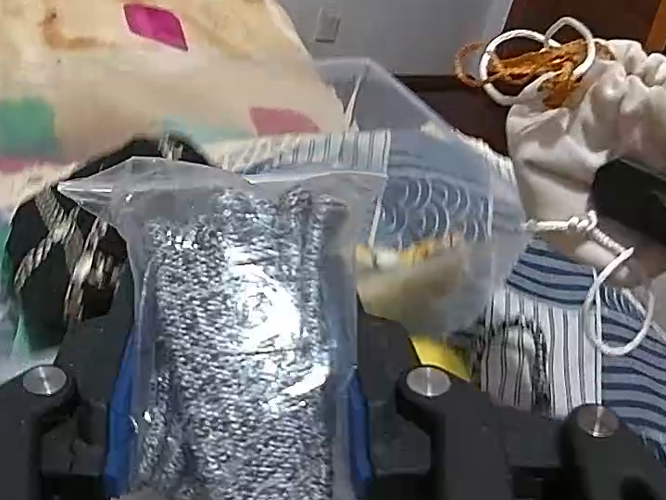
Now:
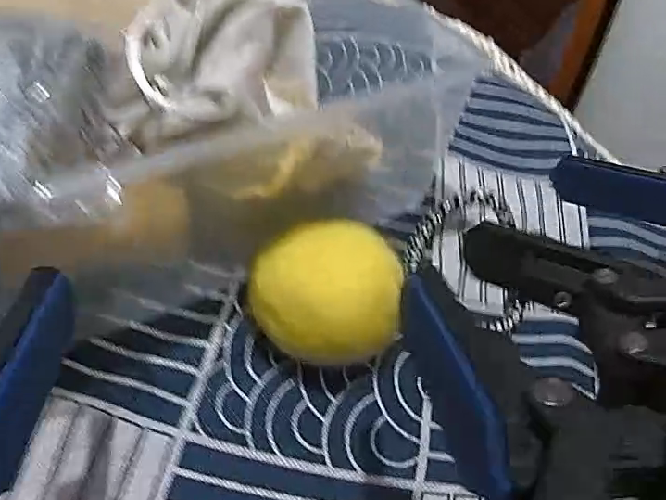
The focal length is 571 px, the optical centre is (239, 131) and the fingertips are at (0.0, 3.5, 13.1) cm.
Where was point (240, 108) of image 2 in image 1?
[367, 255]
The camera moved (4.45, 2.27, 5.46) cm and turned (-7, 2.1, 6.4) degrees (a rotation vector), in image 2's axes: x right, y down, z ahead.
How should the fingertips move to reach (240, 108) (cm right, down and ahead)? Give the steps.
Match in image 1: (367, 255)
Lens distortion: small
With the camera's turn undone = (367, 255) rotated by (7, -2.1, -6.4) degrees = (352, 170)
Shift in x = 352 - 240 = 112 px
Pixels from centre = 352 - 239 = 113 px
Depth = (focal length × move right - pixels from centre × move ahead) / shift = (571 × 4.45 - 113 × 5.46) / 112 = (2540.95 - 616.98) / 112 = 1923.97 / 112 = 17.2 cm
Right of the camera = (x - centre x) × depth / focal length = (240 - 239) × 17.2 / 571 = 0.0 cm
Down from the camera = (y - centre y) × depth / focal length = (108 - 131) × 17.2 / 571 = -0.7 cm
From the fingertips = (right, down, depth) - fingertips = (0.0, -0.7, 17.2) - (0.0, 3.5, 13.1) = (0.0, -4.2, 4.1) cm
Between the fingers? no
